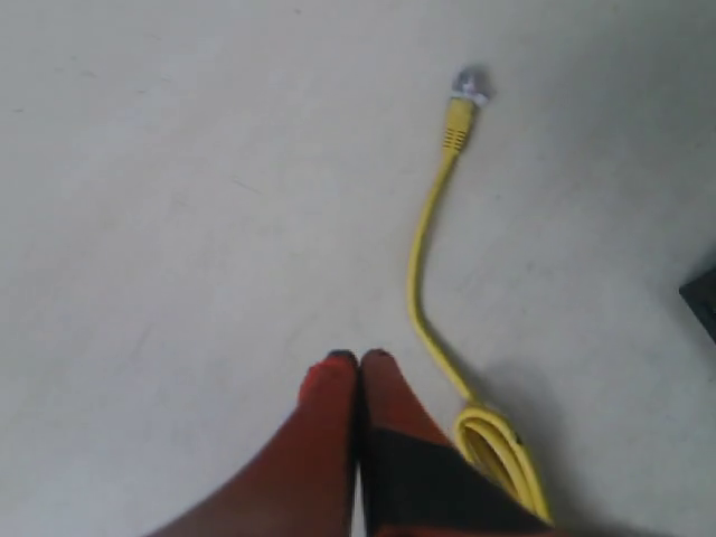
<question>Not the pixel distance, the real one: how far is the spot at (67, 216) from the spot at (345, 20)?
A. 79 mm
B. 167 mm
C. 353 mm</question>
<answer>B.</answer>
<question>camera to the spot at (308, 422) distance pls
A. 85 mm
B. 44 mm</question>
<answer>A.</answer>
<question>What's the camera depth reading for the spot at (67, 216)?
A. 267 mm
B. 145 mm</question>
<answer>A.</answer>
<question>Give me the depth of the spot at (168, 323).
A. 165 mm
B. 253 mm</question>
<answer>B.</answer>
